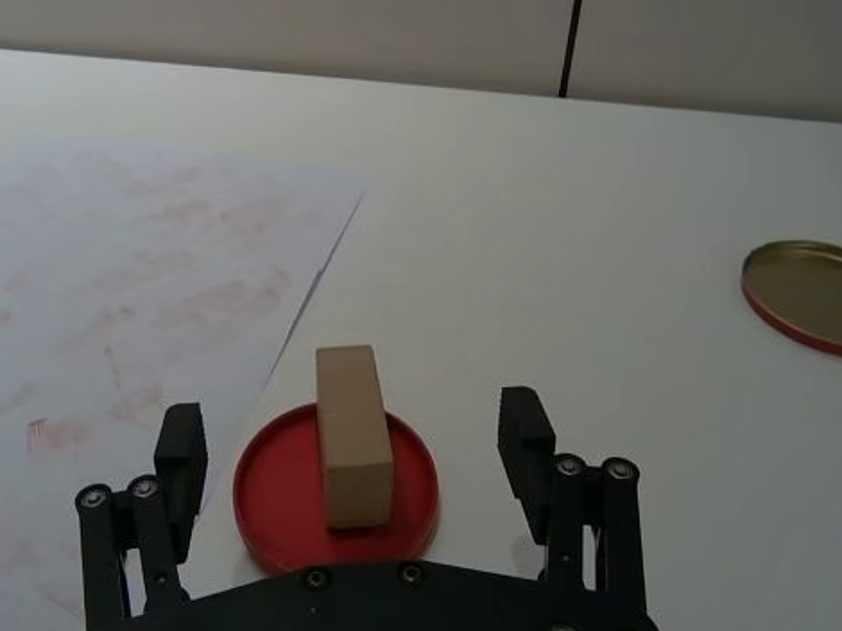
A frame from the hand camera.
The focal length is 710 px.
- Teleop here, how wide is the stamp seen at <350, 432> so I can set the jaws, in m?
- 0.020 m
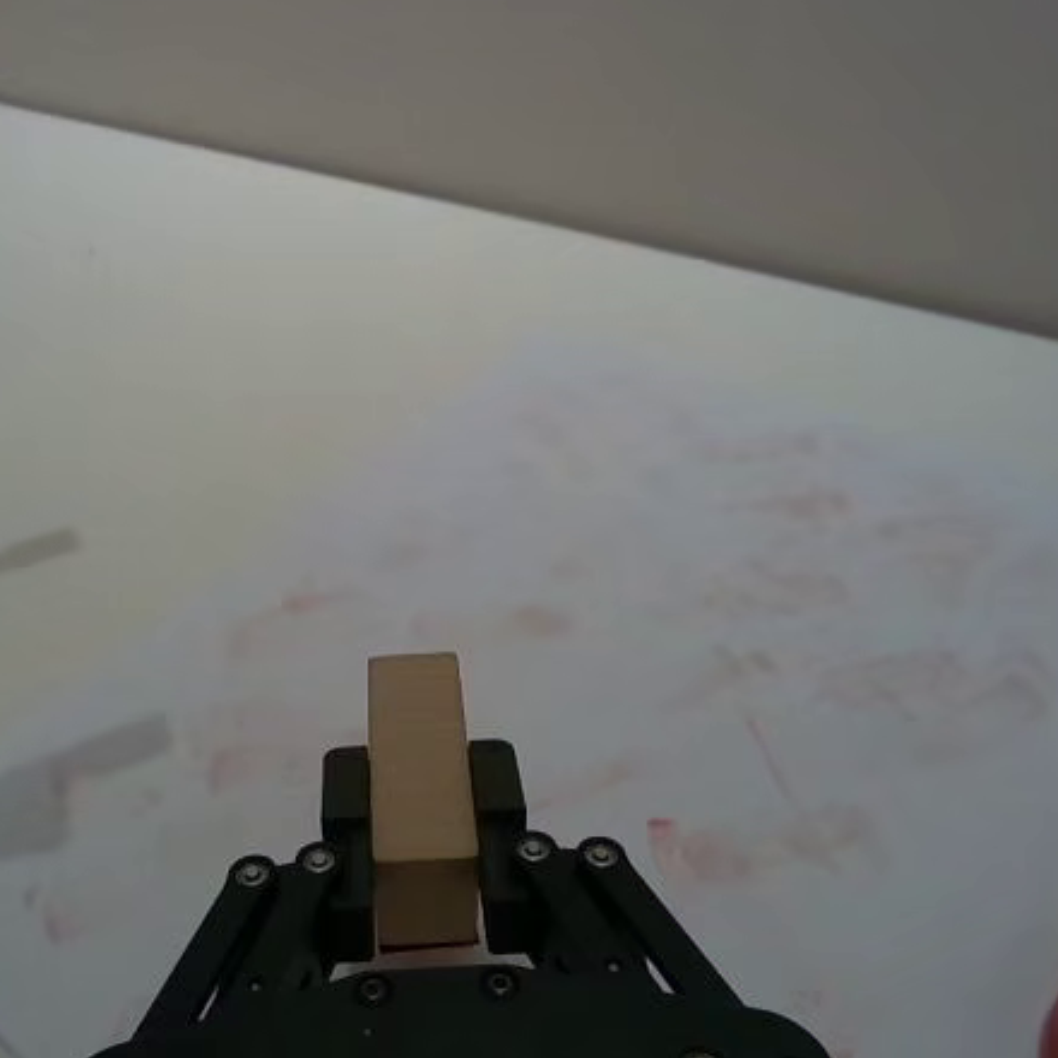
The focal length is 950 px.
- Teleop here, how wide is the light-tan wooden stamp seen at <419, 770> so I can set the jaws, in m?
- 0.017 m
